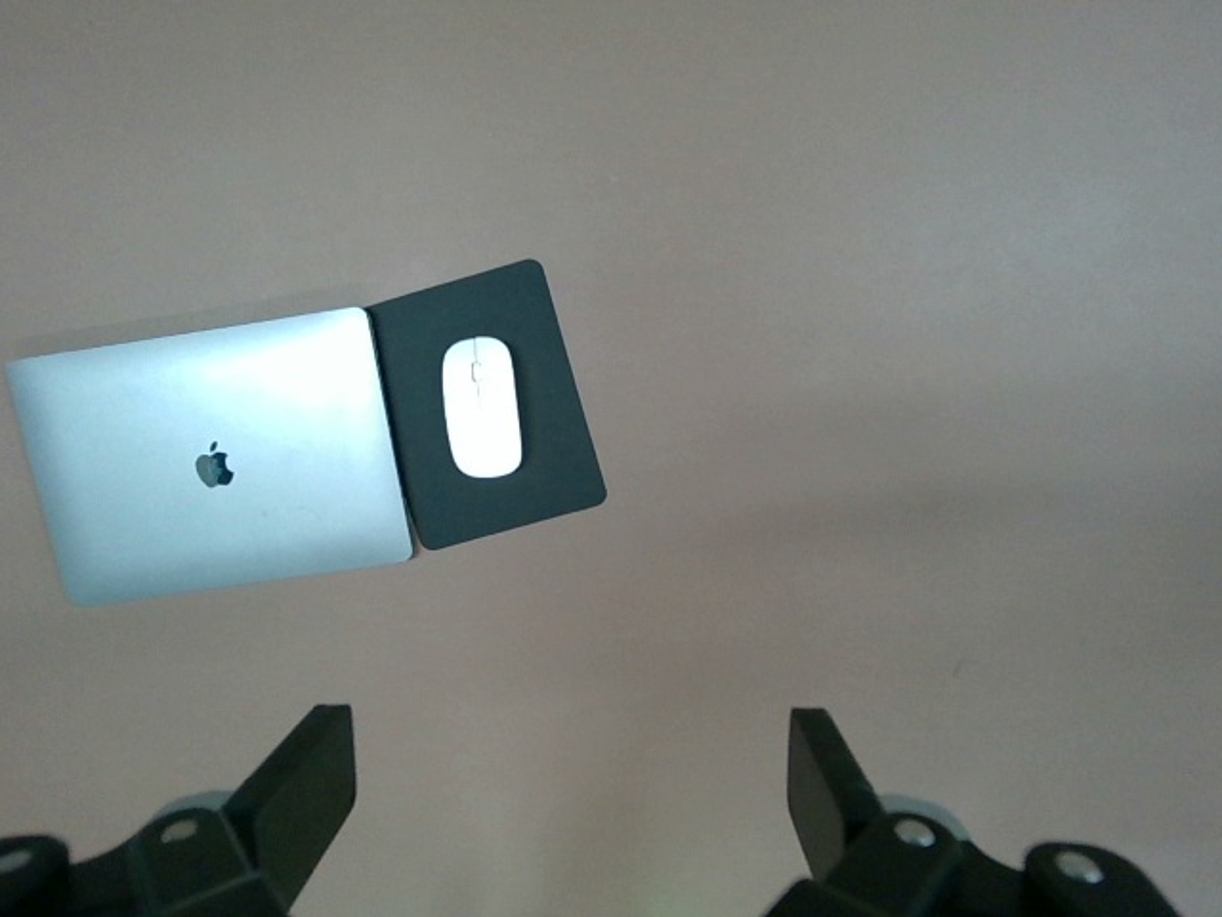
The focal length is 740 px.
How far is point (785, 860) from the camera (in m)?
0.667
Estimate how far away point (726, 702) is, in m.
0.646
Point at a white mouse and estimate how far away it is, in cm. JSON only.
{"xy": [478, 367], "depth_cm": 58.7}
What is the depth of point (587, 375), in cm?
60.7
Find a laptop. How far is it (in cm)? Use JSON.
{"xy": [205, 459], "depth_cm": 60.4}
